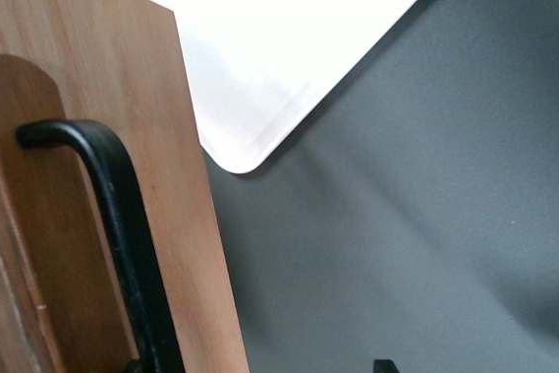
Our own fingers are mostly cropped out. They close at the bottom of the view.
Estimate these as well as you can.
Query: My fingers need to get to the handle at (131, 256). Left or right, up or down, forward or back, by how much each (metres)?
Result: Left 0.035 m, up 0.052 m and back 0.036 m.
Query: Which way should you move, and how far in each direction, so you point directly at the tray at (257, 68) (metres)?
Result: Left 0.014 m and up 0.181 m.
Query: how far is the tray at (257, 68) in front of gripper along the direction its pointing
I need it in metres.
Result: 0.216 m.
